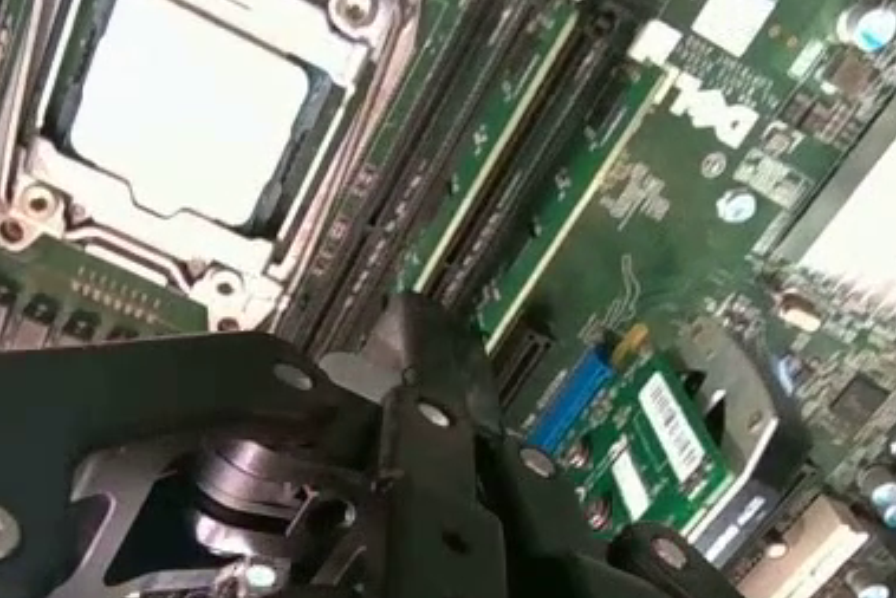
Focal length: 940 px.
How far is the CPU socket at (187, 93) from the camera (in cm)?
19.7
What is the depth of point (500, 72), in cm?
20.0
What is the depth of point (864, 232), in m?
0.207
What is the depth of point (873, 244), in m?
0.208
